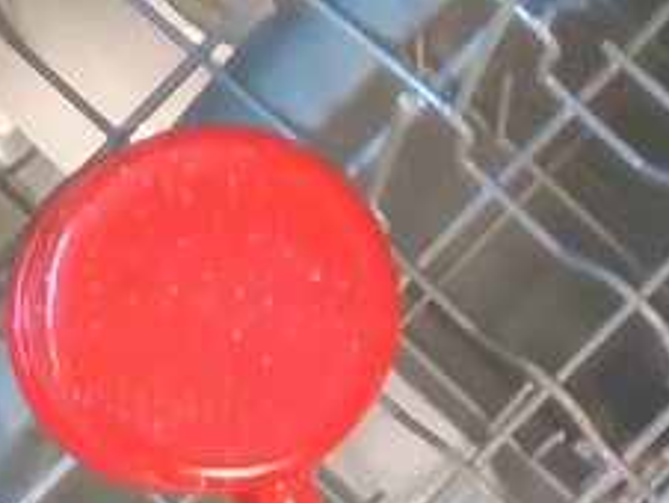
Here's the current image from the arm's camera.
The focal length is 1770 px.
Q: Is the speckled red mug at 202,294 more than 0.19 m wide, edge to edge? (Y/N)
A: N
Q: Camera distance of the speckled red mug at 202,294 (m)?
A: 0.381
